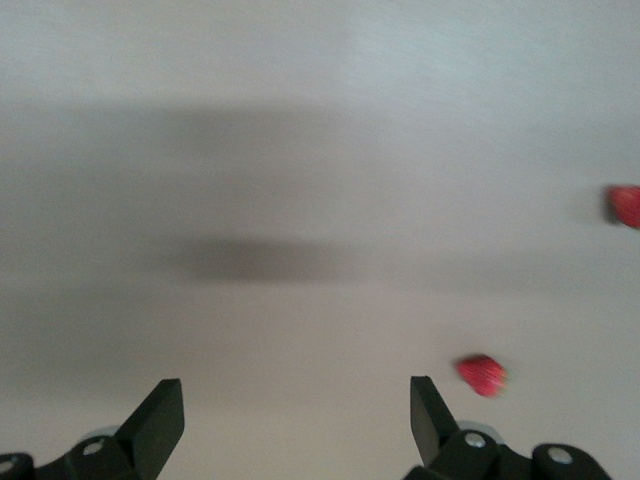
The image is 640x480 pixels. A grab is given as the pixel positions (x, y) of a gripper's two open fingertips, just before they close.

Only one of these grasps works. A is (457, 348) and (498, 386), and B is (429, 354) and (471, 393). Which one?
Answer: A

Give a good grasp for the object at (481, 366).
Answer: [[443, 349], [510, 385]]

